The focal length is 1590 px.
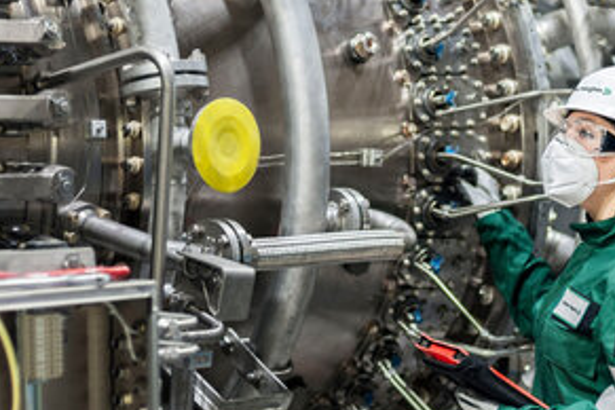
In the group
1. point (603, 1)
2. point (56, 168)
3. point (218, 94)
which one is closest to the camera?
point (56, 168)

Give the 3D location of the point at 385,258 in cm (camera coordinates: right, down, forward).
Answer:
(14, 9, 274)

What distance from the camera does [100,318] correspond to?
6.42 ft

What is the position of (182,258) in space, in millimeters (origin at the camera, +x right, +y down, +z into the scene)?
(-194, 84, 2483)

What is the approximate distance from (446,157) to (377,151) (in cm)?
16

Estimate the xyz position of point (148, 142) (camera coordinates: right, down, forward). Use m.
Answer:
(-0.25, -0.10, 2.50)

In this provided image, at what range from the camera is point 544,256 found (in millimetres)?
3401

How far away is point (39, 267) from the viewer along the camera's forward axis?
1968 mm

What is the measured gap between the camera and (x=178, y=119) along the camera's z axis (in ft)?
8.13

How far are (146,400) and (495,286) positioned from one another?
152cm

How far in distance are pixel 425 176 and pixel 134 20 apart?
0.89m

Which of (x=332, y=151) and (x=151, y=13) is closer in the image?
(x=151, y=13)

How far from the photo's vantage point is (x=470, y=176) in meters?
3.20

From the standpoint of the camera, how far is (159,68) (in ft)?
7.24

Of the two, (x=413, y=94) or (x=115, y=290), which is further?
(x=413, y=94)

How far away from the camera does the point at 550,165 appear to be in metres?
2.78

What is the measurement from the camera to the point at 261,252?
8.25 feet

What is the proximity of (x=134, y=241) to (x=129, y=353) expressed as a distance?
0.42 m

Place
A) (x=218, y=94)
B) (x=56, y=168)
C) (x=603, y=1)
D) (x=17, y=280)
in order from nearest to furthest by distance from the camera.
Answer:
(x=17, y=280) → (x=56, y=168) → (x=218, y=94) → (x=603, y=1)

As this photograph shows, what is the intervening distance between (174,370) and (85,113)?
0.46 m

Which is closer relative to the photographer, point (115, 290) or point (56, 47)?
point (115, 290)

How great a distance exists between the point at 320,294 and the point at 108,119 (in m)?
0.70

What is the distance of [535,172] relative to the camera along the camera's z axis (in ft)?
10.7
